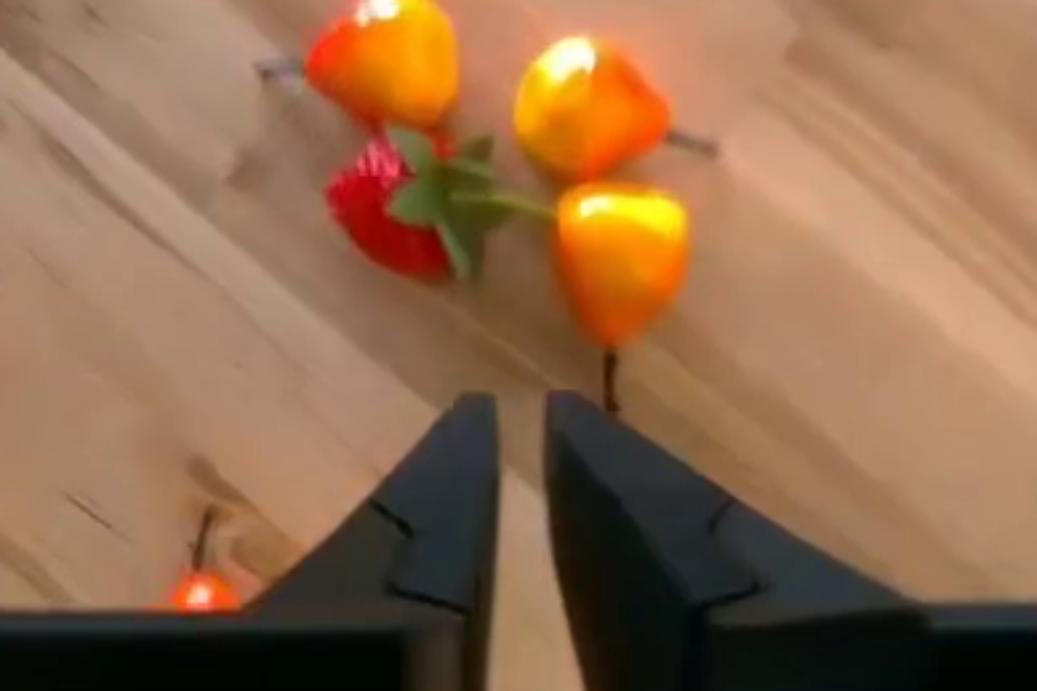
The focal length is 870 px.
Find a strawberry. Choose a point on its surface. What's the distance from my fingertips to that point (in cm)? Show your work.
Where the fingertips would meet: pixel (534, 422), depth ≈ 10.9 cm
Strawberry: pixel (417, 214), depth ≈ 17.7 cm
Ahead = object depth - fingertip depth = 17.7 - 10.9 = 6.8 cm
Right of the fingertips ≈ -1.7 cm
Down from the fingertips ≈ -3.1 cm
Straight-line distance = √(ahead² + right² + down²) = √(6.8² + (-1.7)² + (-3.1)²) = 7.7 cm
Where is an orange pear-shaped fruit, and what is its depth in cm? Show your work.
Pixel: (619, 217)
Edge pixels: (621, 182), (621, 345)
Apparent size = 345 - 182 = 163 px
Real size ≈ 3.6 cm
Depth = focal length · real size / apparent size = 870 · 3.6 / 163 = 19.2 cm
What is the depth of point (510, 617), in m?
0.196
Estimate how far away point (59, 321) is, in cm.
21.0
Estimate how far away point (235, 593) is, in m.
0.200
